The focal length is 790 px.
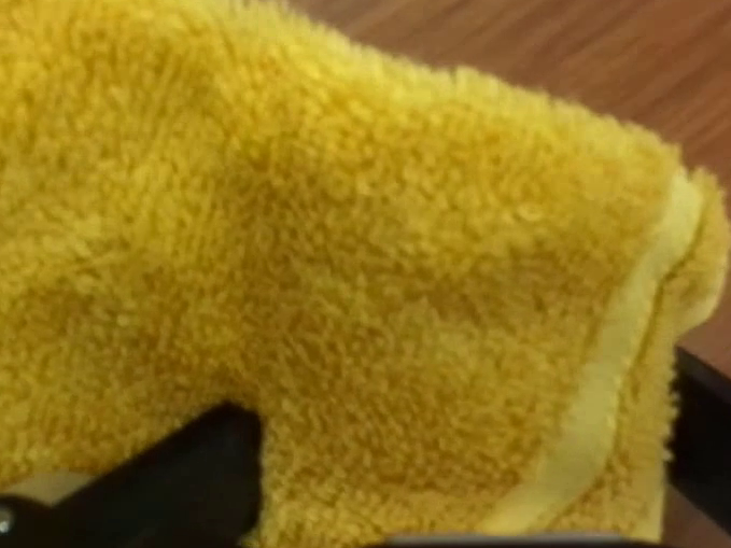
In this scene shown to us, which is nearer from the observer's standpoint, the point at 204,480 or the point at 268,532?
the point at 268,532

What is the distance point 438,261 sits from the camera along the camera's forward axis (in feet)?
0.440

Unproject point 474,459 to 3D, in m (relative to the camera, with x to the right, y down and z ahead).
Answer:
(0.019, 0.033, 0.142)

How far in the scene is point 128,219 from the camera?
0.125 metres

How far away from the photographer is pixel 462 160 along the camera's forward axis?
13.3 centimetres

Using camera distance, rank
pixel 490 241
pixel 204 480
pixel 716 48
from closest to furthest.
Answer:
pixel 204 480, pixel 490 241, pixel 716 48

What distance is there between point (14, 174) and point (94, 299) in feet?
0.077

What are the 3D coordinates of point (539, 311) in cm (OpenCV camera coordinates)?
(3.0, 0.7, 14.2)

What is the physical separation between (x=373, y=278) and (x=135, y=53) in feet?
0.174

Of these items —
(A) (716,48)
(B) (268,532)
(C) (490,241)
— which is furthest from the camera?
(A) (716,48)

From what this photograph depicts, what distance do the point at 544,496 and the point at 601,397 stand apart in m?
0.020

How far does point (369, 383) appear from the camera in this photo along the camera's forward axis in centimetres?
13.8

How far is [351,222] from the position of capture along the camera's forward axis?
130 mm

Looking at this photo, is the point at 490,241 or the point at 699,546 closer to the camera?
the point at 490,241

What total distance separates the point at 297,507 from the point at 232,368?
0.090ft

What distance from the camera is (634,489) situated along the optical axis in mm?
146

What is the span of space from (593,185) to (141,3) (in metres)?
0.080

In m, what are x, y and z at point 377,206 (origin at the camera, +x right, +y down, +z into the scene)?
(0.002, -0.011, 0.130)

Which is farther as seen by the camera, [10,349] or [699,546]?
[699,546]

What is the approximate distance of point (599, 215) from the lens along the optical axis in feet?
0.456

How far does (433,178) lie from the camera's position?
0.431 ft

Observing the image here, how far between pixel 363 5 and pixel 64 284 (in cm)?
6.9

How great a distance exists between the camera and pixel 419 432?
140mm
